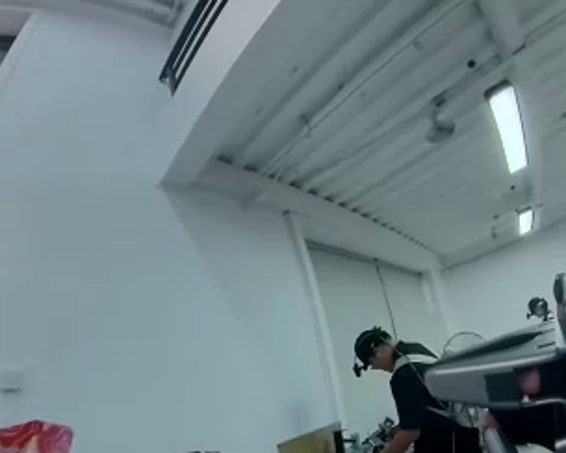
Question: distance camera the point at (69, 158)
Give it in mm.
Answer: It's about 1393 mm away.

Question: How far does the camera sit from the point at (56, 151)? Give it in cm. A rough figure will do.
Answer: That's 136 cm.

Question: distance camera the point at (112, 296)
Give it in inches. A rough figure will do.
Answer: Maybe 45 in.

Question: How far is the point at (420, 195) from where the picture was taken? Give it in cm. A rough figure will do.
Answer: Somewhere near 353 cm.

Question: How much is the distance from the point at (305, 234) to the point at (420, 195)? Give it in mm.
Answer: My estimate is 1623 mm.

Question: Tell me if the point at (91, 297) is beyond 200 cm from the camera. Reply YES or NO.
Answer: NO

